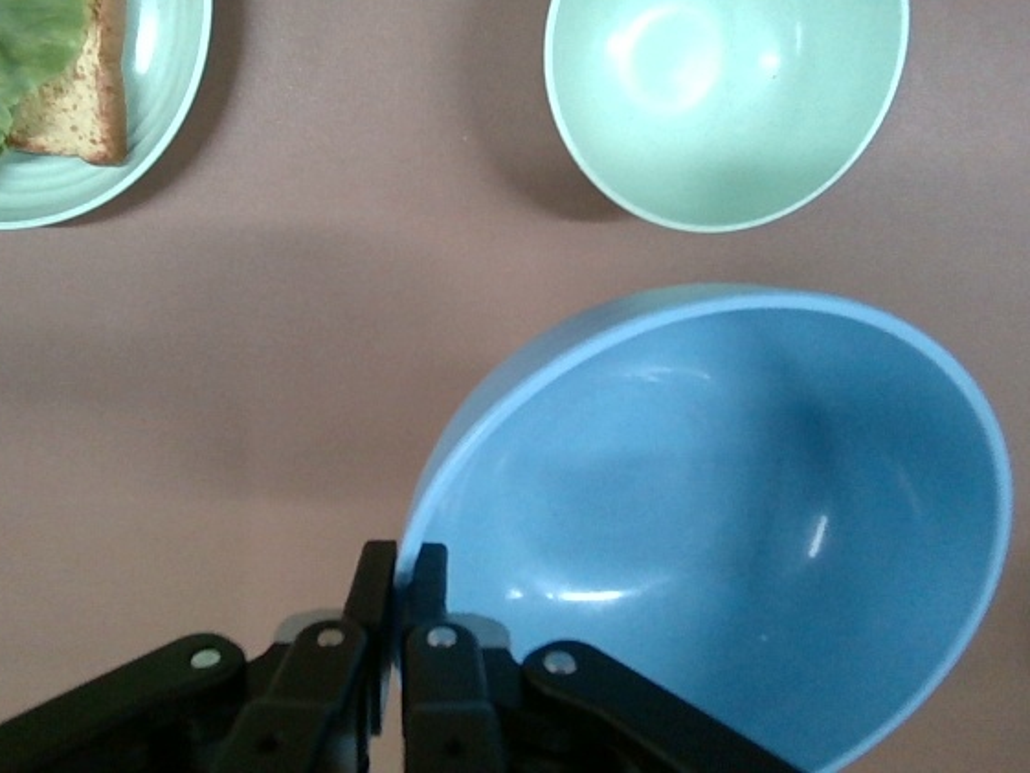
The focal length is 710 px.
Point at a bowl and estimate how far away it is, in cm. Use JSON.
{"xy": [726, 33], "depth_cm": 30.3}
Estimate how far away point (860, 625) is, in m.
0.166
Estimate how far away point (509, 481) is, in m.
0.180
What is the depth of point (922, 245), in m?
0.340
